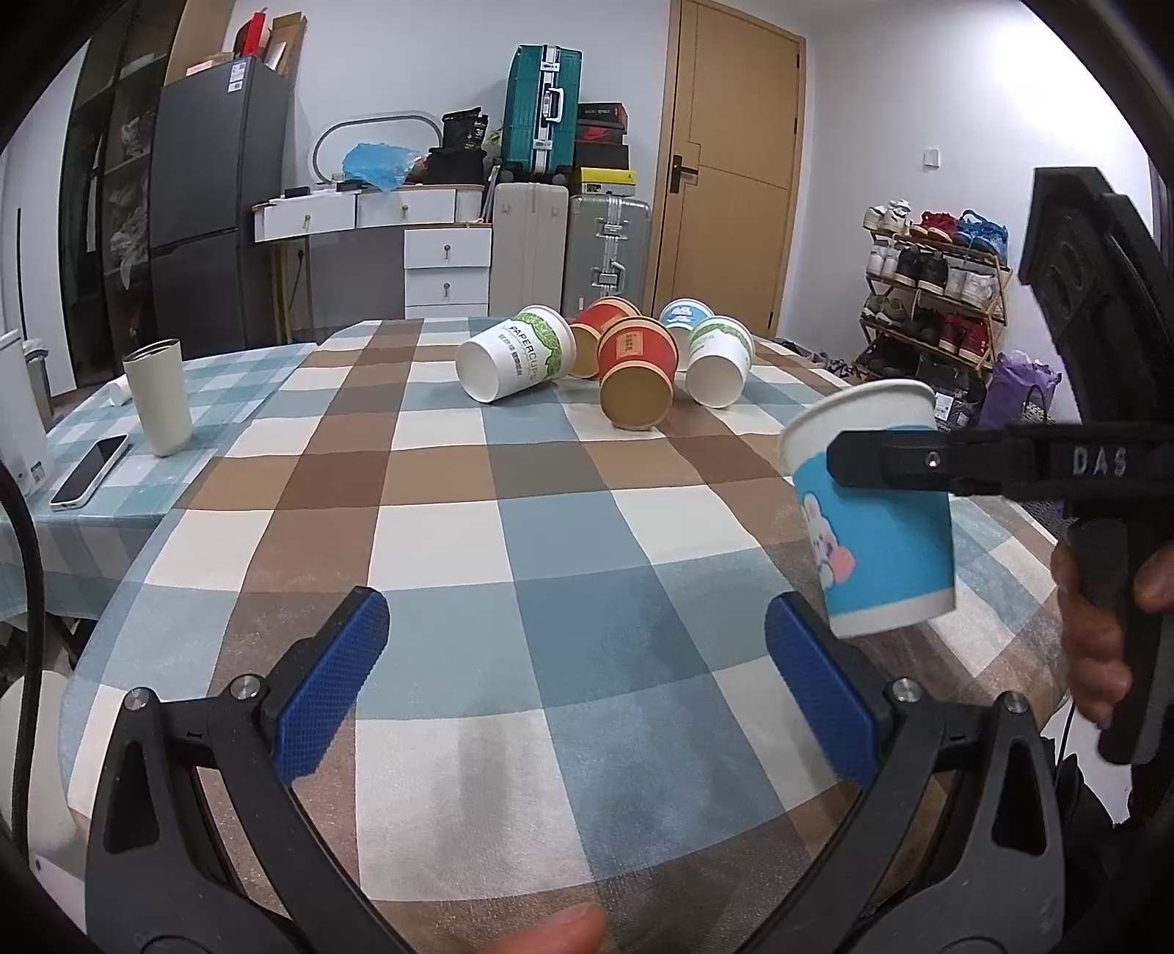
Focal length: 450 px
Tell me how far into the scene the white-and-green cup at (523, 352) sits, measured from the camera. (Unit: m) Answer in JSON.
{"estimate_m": 0.349}
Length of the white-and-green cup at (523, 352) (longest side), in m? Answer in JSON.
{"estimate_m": 0.102}
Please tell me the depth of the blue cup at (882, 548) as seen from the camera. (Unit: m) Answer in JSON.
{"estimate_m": 0.126}
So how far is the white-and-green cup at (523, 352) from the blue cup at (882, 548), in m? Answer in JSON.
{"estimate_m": 0.291}
